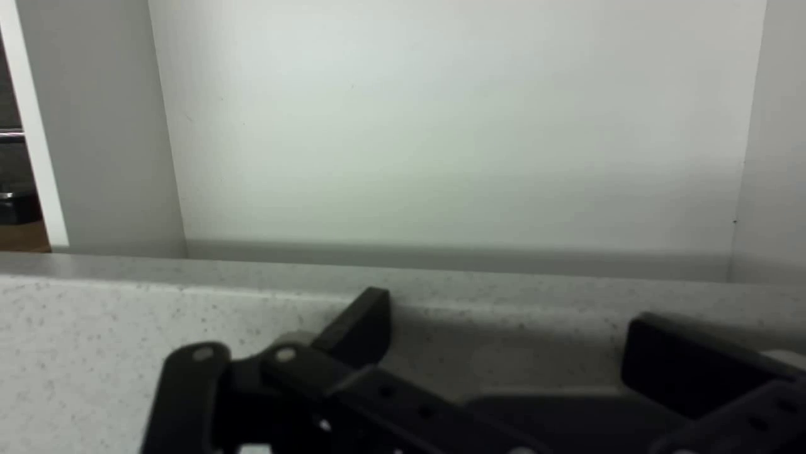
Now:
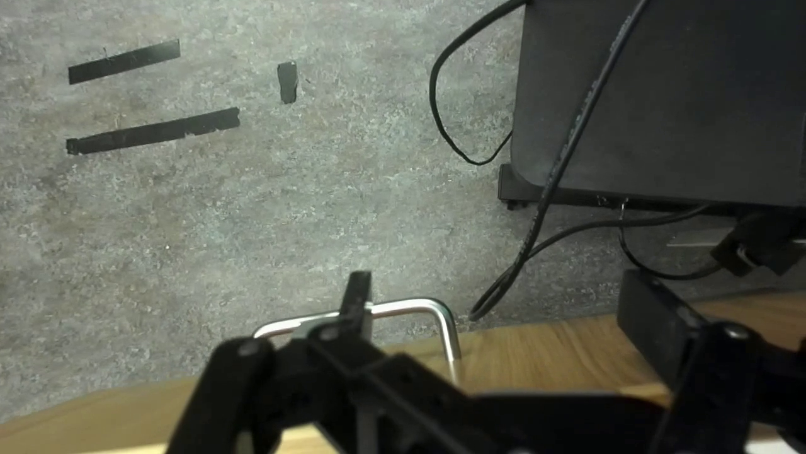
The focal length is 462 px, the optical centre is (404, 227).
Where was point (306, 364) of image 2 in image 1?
on the gripper
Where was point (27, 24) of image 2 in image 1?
out of view
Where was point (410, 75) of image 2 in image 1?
out of view
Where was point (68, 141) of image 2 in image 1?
out of view
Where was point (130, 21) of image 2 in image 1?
out of view
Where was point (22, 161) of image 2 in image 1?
out of view
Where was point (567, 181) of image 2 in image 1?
moved
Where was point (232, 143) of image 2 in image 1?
out of view
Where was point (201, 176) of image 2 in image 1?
out of view
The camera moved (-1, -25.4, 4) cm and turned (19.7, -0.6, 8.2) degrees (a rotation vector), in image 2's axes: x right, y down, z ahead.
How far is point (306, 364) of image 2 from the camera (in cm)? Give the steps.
Match in image 1: it moves with the camera, so can't triangulate
Depth by eye ≈ 11.2 cm
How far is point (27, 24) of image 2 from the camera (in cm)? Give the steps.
Match in image 1: out of view, so can't triangulate
Depth by eye ≈ 130.3 cm
